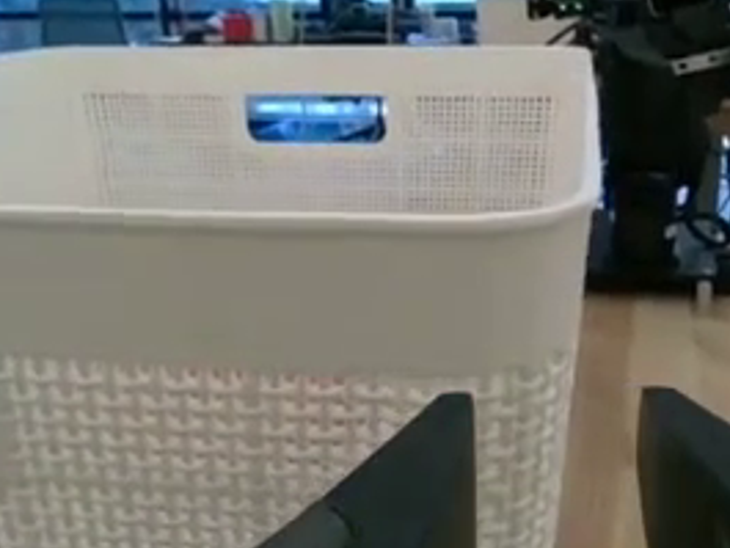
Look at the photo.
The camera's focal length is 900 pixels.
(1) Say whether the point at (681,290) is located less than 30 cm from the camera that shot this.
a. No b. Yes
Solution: a
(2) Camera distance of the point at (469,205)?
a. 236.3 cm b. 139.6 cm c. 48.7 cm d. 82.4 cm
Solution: c
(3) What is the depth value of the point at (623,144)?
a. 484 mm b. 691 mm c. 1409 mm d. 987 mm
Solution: b
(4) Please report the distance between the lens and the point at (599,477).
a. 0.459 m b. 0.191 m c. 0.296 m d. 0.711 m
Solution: a
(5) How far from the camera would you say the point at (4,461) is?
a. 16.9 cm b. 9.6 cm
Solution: a
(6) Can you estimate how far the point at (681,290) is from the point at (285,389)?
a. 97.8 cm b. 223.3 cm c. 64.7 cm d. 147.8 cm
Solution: c
